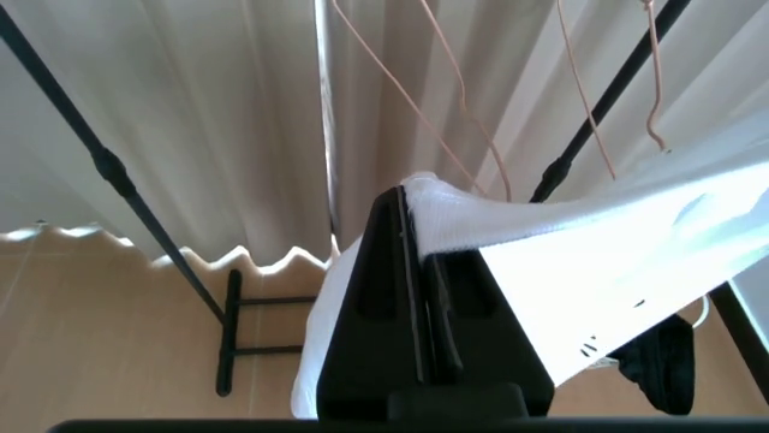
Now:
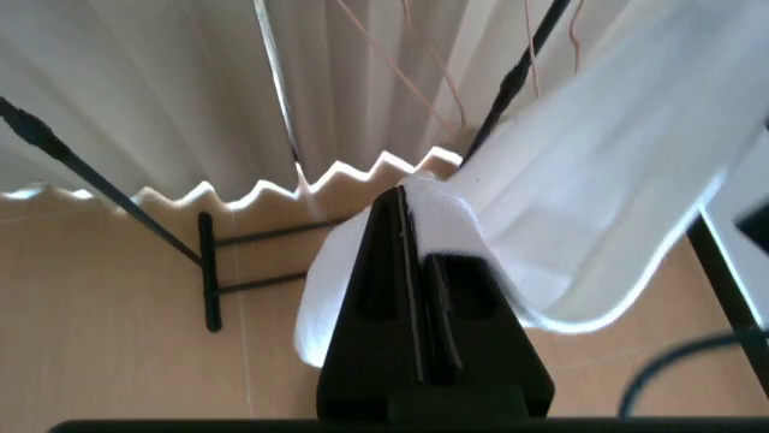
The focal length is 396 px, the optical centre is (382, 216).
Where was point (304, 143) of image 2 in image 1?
[344, 215]
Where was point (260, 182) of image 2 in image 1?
[294, 248]
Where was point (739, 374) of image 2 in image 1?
out of view
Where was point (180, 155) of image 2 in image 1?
[225, 212]
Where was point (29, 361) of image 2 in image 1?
[34, 402]
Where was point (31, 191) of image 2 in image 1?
[84, 231]
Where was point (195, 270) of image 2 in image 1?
[216, 326]
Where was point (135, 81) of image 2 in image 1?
[201, 139]
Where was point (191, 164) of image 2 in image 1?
[232, 224]
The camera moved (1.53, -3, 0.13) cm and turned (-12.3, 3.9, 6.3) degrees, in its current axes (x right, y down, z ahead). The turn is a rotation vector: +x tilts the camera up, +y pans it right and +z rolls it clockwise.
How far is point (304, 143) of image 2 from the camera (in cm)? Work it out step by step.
Match in image 1: (344, 215)
Lens distortion: small
Without the rotation = (344, 215) rotated by (12.3, -3.9, -6.3) degrees = (311, 134)
Shift in y = 134 - 143 = -9 px, too small to triangulate
Estimated depth: about 117.8 cm
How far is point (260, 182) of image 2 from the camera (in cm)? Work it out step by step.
Match in image 1: (294, 248)
Lens distortion: small
Without the rotation = (294, 248) rotated by (12.3, -3.9, -6.3) degrees = (264, 174)
Shift in y = 174 - 182 = -8 px, too small to triangulate
Estimated depth: about 144.8 cm
